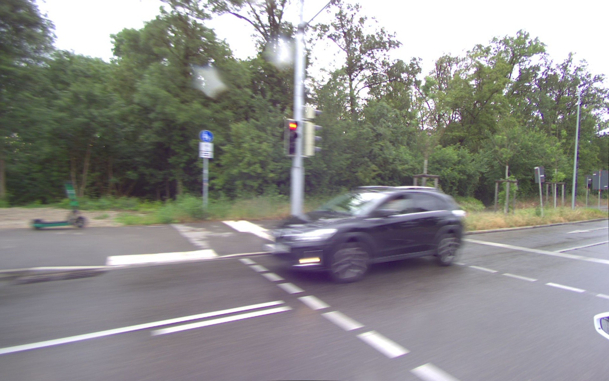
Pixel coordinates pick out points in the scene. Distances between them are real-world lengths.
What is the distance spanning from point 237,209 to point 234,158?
313cm

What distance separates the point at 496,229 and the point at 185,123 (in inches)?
548

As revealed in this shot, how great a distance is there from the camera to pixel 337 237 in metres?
5.43

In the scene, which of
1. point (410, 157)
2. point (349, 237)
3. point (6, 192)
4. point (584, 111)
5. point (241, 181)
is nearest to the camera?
point (349, 237)

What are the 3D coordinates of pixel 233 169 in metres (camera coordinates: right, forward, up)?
(-3.27, 13.99, 1.00)

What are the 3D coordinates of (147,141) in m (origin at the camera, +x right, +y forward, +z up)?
(-8.57, 16.76, 2.64)

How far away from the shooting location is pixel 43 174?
15036mm

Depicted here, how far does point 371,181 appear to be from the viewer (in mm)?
19223

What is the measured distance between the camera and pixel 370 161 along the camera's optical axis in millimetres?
20086

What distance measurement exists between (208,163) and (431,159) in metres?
16.2

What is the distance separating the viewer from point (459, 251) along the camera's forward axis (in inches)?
265

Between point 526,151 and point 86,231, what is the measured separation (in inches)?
1224

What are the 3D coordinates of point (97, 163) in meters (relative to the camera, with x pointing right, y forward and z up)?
(-12.43, 18.55, 1.70)

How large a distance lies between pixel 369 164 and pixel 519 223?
794 centimetres

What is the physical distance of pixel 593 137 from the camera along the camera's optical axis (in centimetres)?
5399

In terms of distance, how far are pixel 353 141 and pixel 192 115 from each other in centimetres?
912

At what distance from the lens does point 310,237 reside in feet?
18.7

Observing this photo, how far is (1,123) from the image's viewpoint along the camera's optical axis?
13.3m

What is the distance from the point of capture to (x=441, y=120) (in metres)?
12.0

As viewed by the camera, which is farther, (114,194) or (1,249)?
(114,194)

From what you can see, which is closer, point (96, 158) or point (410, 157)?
point (96, 158)

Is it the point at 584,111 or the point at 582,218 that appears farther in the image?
the point at 584,111

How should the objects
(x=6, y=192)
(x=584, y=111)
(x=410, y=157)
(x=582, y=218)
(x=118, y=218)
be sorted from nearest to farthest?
(x=118, y=218) → (x=6, y=192) → (x=582, y=218) → (x=410, y=157) → (x=584, y=111)
